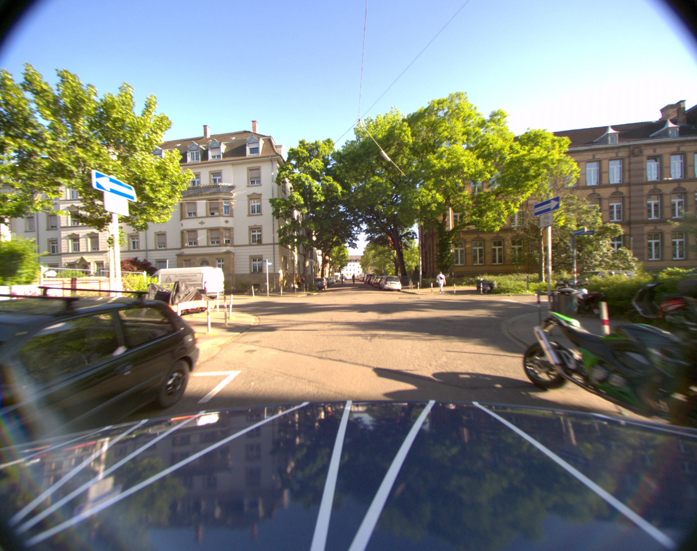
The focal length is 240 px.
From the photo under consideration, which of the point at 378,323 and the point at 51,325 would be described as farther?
the point at 378,323

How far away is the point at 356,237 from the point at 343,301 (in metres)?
28.8

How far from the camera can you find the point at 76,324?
2.24 meters

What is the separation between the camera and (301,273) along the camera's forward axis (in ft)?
122

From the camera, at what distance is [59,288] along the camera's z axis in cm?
1024

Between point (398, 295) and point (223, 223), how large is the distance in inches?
784

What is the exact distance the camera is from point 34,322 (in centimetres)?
221

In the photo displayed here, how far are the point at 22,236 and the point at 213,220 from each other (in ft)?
91.5

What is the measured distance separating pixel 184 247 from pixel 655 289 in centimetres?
3306

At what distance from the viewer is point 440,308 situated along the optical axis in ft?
36.3

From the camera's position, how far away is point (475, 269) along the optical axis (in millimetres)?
30111

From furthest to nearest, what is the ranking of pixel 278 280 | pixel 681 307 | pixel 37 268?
pixel 278 280
pixel 37 268
pixel 681 307

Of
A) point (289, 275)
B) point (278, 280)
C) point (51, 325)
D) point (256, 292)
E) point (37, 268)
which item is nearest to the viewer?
point (51, 325)

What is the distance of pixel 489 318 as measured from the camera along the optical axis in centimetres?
864

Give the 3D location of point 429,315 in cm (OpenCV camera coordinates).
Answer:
(308, 144, 951)

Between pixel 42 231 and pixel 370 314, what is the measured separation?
4534cm

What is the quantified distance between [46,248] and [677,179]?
7414 centimetres

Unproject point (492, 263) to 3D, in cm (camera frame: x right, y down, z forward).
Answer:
(1735, -176, 2983)

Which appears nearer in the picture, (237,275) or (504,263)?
(237,275)

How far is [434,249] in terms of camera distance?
33.1 metres

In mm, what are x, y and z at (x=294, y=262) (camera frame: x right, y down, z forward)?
(-7470, -2045, 32736)

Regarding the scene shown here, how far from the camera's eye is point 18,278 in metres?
5.28
